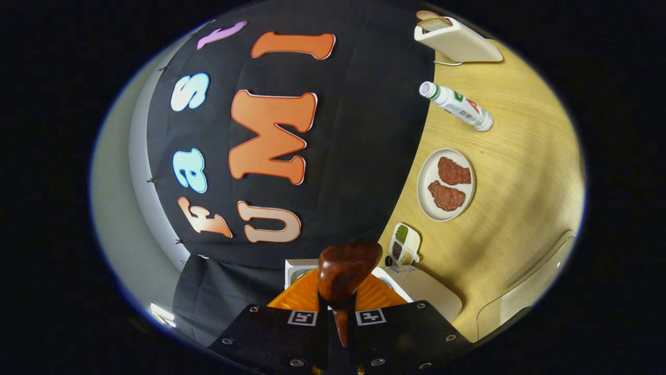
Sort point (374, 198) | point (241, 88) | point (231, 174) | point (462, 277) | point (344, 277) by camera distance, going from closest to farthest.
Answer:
point (344, 277) → point (462, 277) → point (241, 88) → point (231, 174) → point (374, 198)

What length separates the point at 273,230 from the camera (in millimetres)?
773

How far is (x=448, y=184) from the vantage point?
383mm

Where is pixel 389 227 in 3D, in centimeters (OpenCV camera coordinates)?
(25.7, 19.0, 73.0)

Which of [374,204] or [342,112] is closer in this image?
[342,112]

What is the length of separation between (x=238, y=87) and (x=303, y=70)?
0.248m

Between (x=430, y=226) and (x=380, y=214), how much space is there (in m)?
0.350

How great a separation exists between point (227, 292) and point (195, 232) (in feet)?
1.630

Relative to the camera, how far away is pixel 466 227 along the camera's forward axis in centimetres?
31.0

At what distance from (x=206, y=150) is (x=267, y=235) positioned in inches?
21.72

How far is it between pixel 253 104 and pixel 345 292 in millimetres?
636

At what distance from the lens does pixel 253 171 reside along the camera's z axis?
23.55 inches

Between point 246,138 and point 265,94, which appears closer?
point 265,94

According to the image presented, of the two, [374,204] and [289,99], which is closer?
[289,99]

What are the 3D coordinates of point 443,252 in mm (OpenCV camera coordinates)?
(309, 199, 372)

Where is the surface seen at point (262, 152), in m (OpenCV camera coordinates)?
(-0.267, -0.163, 0.566)

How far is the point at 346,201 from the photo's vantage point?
73.4 centimetres

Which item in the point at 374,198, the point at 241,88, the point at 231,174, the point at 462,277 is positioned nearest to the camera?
the point at 462,277

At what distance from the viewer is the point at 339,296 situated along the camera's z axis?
82 mm

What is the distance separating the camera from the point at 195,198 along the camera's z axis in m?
0.625

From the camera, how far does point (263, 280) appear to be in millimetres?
934

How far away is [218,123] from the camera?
47.9 centimetres

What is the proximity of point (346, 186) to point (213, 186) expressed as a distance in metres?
0.598
